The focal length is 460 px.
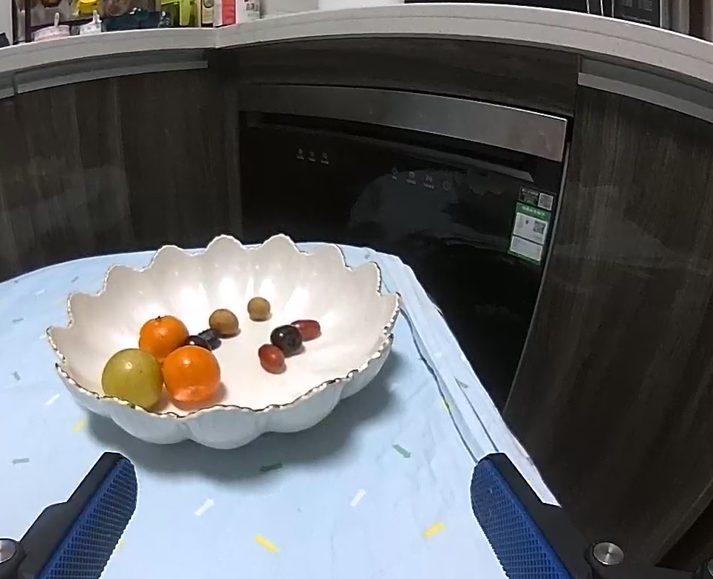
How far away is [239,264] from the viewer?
0.475 meters

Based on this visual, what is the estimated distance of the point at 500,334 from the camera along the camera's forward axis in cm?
58.9

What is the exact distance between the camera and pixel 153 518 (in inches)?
9.27

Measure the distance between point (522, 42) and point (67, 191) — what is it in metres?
0.701

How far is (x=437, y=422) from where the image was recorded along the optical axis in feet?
1.086

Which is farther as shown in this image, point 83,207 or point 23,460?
point 83,207

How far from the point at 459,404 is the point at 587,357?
0.843 feet

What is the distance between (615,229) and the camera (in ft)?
1.450

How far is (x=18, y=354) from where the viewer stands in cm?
36.8

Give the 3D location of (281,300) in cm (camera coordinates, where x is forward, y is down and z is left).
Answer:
(45.9, 1.1, 7.6)

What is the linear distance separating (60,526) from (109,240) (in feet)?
2.554

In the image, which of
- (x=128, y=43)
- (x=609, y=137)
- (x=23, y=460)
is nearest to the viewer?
(x=23, y=460)

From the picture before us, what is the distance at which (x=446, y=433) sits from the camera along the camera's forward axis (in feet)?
1.054

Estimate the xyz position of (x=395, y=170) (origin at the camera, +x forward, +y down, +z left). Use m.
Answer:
(0.621, -0.165, -0.057)

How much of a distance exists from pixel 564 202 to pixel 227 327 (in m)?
0.387

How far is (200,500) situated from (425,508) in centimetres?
14.3

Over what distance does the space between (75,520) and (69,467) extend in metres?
0.256

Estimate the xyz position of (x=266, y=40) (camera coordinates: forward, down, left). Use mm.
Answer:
(656, -410, 135)

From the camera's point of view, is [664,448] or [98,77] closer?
[664,448]

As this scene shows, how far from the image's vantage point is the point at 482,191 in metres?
0.542

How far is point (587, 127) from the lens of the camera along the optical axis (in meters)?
0.426

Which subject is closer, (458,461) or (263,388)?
(458,461)

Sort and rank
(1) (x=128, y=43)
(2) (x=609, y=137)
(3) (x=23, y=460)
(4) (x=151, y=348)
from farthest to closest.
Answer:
(1) (x=128, y=43), (2) (x=609, y=137), (4) (x=151, y=348), (3) (x=23, y=460)
